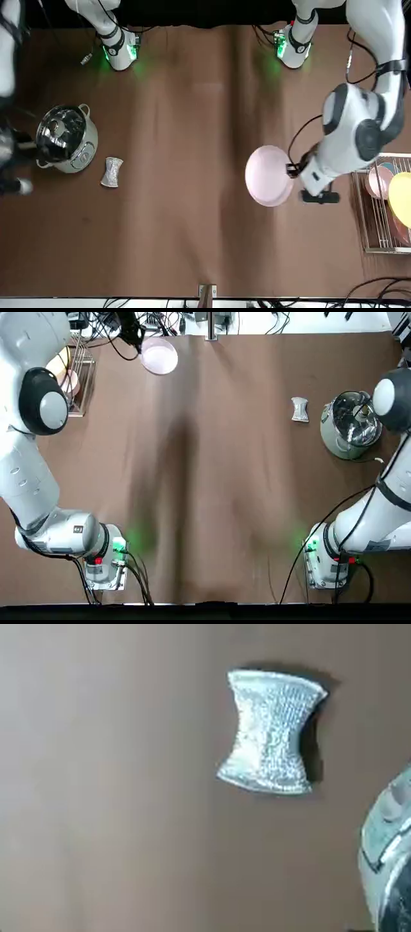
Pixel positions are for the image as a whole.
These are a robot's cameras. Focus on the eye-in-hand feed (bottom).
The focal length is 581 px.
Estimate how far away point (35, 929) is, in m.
0.68
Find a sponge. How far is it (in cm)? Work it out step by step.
Position in the image: (271, 732)
Edge pixels: (265, 791), (279, 674)
Span in the image = √((279 - 265)² + (791 - 674)²) = 118 px
Actual span ≈ 11.7 cm
Depth = focal length · actual span / span in the image = 581 · 11.7 / 118 = 57.6 cm
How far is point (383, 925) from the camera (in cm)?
47.5
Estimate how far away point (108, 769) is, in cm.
60.3
